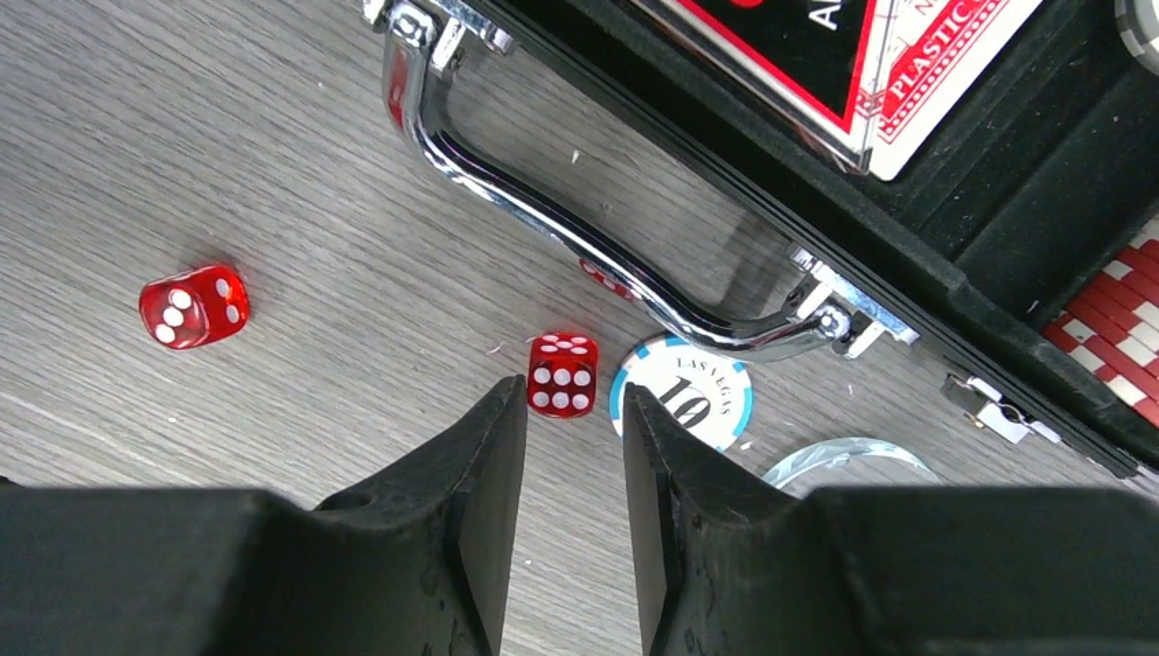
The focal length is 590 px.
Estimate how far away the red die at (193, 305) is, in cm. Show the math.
Actual size ≈ 1.8 cm
Endpoints: (184, 274), (205, 343)
Apparent size = √((205 − 184)² + (343 − 274)²) = 72 px
Distance from the camera = focal length × actual size ÷ apparent size = 590 × 1.8 ÷ 72 = 14.8 cm
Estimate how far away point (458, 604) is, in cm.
7.2
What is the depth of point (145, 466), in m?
0.180
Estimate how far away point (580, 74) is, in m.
0.110
